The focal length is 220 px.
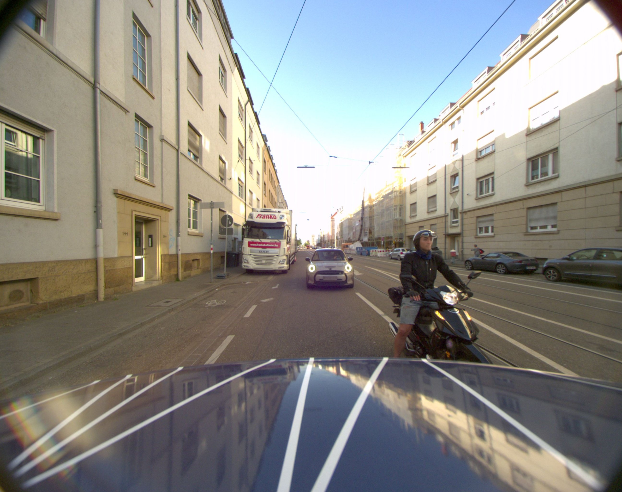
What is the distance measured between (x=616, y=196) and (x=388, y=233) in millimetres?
22819

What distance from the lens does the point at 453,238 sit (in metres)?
21.7

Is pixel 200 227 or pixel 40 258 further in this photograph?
pixel 200 227

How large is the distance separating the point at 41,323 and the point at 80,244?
1.77 meters

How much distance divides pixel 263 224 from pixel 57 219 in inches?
296

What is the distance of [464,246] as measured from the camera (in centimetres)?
1990

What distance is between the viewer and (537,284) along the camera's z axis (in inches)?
377

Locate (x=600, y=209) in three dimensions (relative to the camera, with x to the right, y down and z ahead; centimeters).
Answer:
(1427, -194, 1082)

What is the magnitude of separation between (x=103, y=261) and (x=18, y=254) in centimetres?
175

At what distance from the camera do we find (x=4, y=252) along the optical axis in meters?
3.86

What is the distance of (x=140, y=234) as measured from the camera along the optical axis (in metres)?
8.21

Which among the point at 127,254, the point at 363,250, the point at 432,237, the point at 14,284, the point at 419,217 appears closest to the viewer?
the point at 14,284

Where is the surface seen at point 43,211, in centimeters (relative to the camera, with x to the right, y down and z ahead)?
(-560, -78, 455)

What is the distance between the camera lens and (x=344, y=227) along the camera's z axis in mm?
67277

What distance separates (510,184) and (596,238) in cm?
602

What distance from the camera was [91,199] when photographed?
544 cm

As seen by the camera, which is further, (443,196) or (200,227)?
(443,196)

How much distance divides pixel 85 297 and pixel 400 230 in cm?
3365

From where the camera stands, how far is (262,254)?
11.4 m

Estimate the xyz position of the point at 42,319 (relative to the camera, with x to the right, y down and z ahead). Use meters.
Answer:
(-5.42, 1.41, 4.38)

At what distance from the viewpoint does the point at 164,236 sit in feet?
27.3

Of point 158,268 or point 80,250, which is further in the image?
point 158,268

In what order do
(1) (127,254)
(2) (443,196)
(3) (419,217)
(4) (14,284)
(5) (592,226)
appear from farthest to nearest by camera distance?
(3) (419,217)
(2) (443,196)
(5) (592,226)
(1) (127,254)
(4) (14,284)
